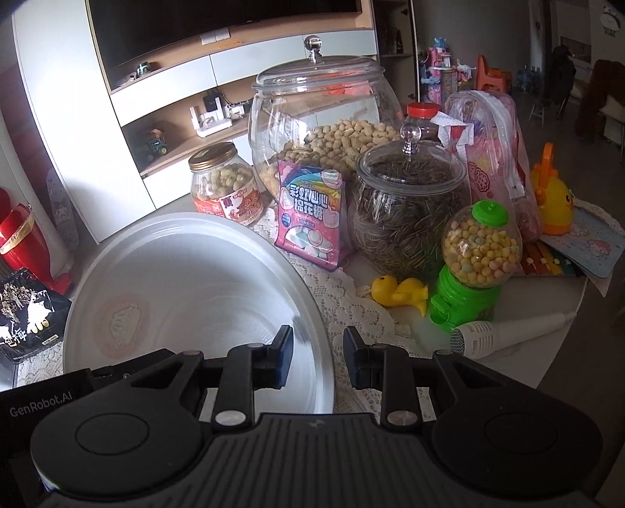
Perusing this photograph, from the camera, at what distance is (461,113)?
315 millimetres

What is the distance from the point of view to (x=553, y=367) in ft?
0.824

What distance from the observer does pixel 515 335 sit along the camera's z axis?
0.861ft

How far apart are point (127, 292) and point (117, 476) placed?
122mm

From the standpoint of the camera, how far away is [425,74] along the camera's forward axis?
2.110 metres

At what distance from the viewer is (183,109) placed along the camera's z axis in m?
1.554

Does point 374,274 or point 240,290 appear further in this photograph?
point 374,274

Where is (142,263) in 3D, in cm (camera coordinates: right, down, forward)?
(-9.1, 0.0, 13.3)

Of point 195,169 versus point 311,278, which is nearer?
point 311,278

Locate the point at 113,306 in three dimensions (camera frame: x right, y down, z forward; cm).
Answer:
(-10.8, 2.3, 12.6)

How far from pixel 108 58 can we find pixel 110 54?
0.073 ft

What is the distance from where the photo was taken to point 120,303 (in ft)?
0.424

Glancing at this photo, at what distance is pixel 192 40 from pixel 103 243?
132.0cm

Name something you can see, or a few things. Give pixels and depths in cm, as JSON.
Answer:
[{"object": "TV cabinet", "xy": [164, 102], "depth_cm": 124.1}]

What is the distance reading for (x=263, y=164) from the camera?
1.520ft

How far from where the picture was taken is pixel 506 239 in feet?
0.763

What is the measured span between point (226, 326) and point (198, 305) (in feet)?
0.066

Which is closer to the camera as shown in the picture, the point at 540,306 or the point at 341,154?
the point at 540,306
